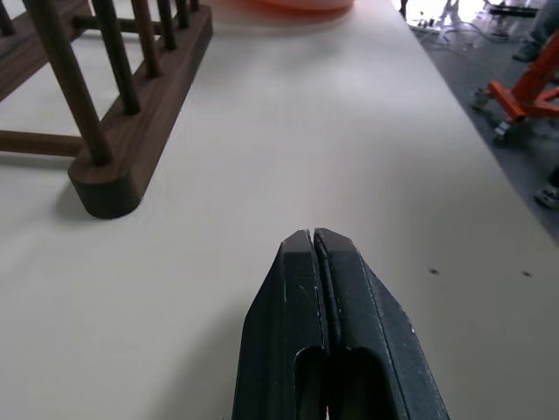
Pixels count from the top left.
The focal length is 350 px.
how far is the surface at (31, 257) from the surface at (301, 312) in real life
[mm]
Approximately 126 mm
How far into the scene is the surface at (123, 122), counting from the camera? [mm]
Approximately 155 mm
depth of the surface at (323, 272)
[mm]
Approximately 72 mm
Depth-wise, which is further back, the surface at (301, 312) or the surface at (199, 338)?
The surface at (199, 338)
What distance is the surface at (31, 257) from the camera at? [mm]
Approximately 136 mm
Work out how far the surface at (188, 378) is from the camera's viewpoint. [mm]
Approximately 106 mm
